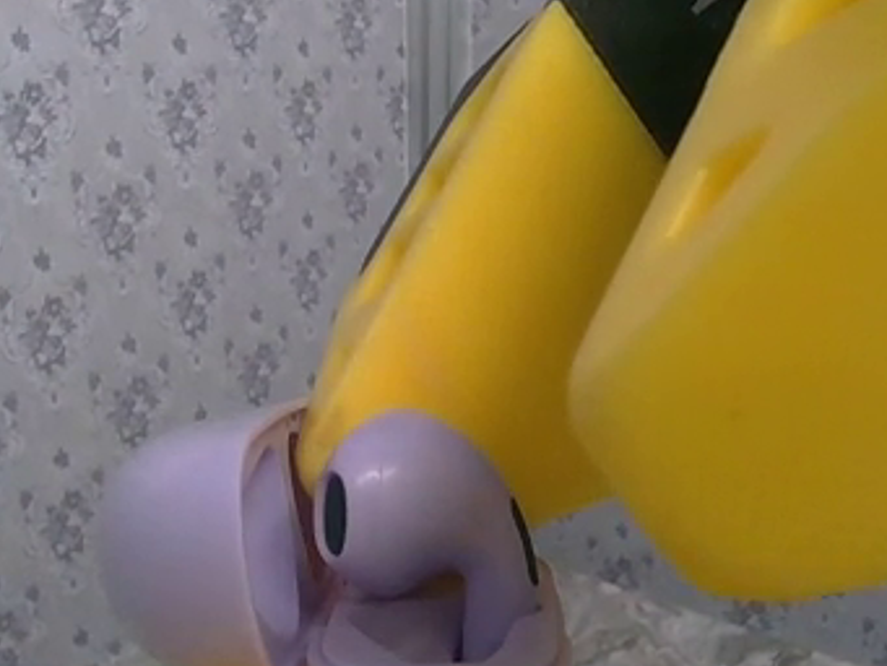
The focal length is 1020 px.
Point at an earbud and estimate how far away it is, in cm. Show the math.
Pixel: (414, 508)
Edge pixels: (394, 598), (482, 454)
Span in the image = √((482 − 394)² + (598 − 454)²) = 169 px
Real span ≈ 1.3 cm
Depth = focal length × real span ÷ span in the image = 1020 × 1.3 ÷ 169 = 7.8 cm
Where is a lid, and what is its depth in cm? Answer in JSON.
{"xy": [211, 573], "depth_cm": 7.6}
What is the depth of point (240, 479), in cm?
7.8
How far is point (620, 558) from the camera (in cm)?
88.9
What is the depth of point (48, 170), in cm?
62.5
